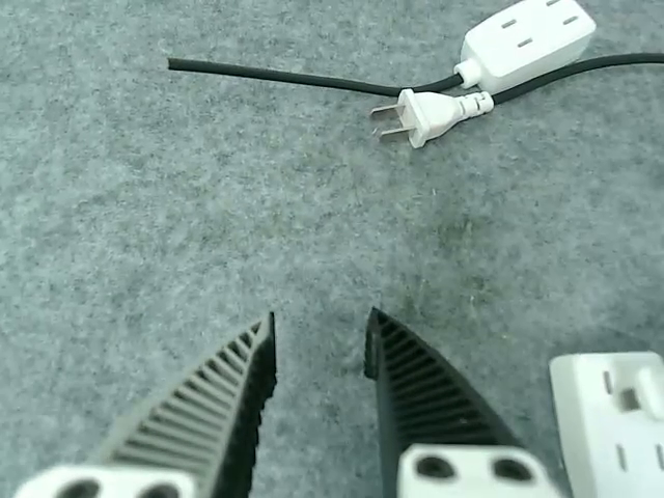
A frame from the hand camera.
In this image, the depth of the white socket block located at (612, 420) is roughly 0.13 m.
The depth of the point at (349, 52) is 0.18 m.
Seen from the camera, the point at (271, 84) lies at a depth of 0.18 m.
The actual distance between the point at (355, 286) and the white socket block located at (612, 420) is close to 0.08 m.
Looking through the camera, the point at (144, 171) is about 0.17 m away.
